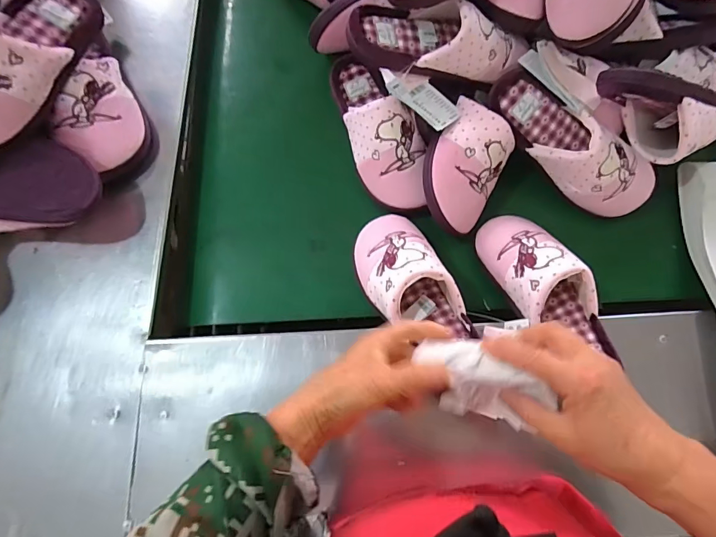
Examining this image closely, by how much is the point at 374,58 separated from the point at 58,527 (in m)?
0.622

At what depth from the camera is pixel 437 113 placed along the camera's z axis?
1.609ft

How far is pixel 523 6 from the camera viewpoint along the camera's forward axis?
0.462 meters

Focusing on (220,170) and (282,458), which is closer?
(282,458)

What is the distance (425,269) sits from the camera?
427 millimetres

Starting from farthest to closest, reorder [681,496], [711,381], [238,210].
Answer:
[238,210], [711,381], [681,496]

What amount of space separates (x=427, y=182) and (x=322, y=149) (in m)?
0.196

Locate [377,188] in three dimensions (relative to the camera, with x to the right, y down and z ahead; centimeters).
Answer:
(2.8, -10.5, 53.2)

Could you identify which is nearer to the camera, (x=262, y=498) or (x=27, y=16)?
(x=262, y=498)

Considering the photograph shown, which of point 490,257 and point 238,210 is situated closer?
point 490,257

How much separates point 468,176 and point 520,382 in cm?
26.8

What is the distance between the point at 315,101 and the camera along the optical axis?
24.10 inches

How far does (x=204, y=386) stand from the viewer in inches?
19.18

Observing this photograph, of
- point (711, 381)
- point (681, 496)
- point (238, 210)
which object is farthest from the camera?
point (238, 210)

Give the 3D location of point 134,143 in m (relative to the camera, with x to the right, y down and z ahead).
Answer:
(-0.274, -0.155, 0.540)

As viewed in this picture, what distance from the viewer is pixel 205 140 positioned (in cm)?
60.4

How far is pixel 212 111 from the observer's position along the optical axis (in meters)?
0.613

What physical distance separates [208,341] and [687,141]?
0.606m

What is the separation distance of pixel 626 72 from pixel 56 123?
0.643 m

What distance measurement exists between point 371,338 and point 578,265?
0.238 m

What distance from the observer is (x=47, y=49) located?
459 mm

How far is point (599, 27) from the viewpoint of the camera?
43.7cm

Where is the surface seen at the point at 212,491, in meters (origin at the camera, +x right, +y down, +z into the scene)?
(-0.093, 0.144, 0.277)
